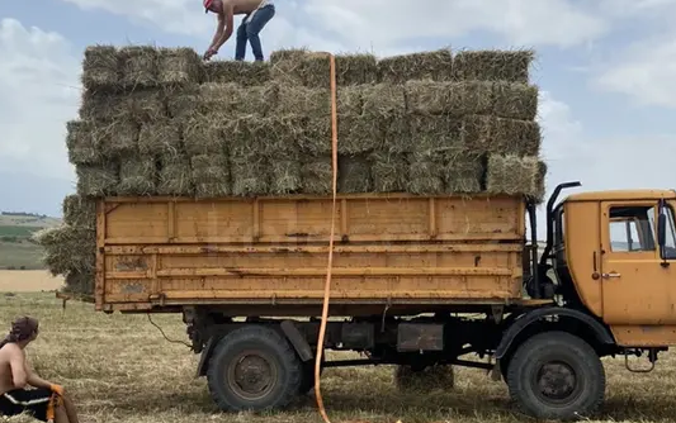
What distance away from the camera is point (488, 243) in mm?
10250

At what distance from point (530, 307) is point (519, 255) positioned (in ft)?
2.44

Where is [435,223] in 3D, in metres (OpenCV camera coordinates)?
(1.16, 0.14, 10.35)

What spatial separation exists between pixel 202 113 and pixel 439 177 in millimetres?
2990

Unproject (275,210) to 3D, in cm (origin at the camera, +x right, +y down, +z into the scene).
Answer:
(-76, -1, 1063)

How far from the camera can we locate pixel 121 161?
35.3 feet

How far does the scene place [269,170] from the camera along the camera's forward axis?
1053 cm

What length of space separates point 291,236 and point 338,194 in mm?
762

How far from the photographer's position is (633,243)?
33.6ft

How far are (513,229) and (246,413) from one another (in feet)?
12.7

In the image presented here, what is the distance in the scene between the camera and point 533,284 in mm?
10790

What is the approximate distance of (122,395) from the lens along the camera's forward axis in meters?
12.2

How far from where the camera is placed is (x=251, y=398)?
10.7m

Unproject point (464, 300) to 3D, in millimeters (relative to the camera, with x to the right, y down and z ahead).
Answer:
(1491, 1051, 10175)

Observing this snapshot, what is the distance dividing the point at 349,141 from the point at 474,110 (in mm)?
1532

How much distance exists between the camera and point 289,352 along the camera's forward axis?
10.8 meters

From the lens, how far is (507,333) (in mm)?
10198

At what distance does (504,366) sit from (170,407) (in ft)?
14.1
